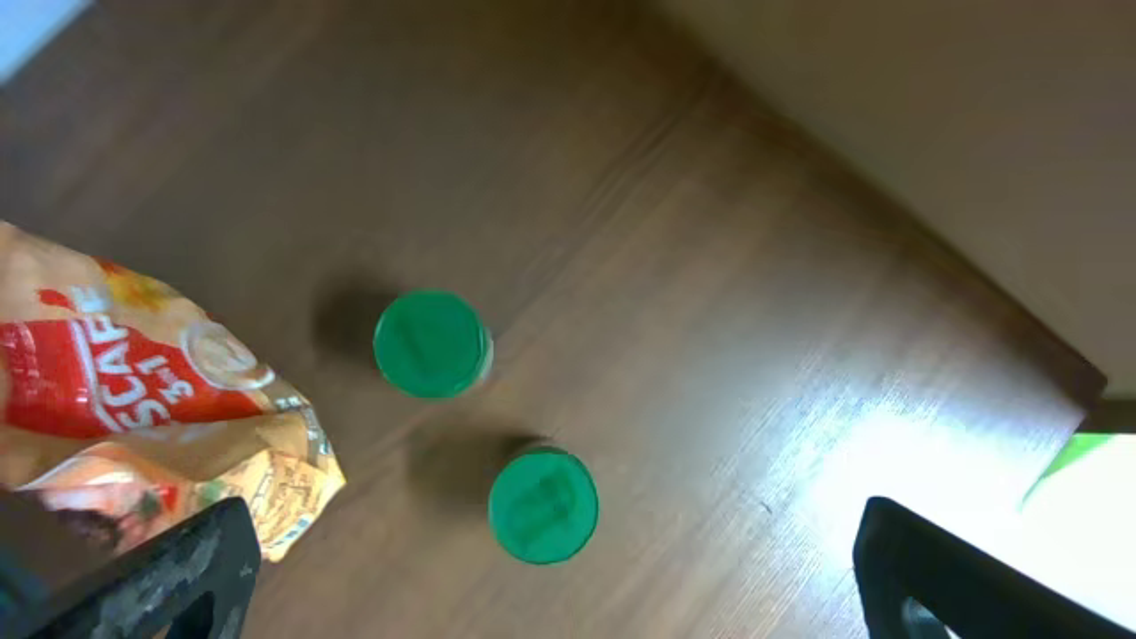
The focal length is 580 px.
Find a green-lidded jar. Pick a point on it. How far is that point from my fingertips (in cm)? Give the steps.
Where the fingertips would meet: at (561, 529), depth ≈ 9.5 cm
Green-lidded jar: at (432, 334), depth ≈ 34.6 cm
Ahead = object depth - fingertip depth = 34.6 - 9.5 = 25.1 cm
Right of the fingertips ≈ -7.8 cm
Down from the fingertips ≈ -2.5 cm
Distance = √(ahead² + right² + down²) = √(25.1² + (-7.8)² + (-2.5)²) = 26.4 cm
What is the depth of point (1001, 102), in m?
0.34
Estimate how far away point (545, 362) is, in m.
0.43
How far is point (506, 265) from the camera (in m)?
0.44
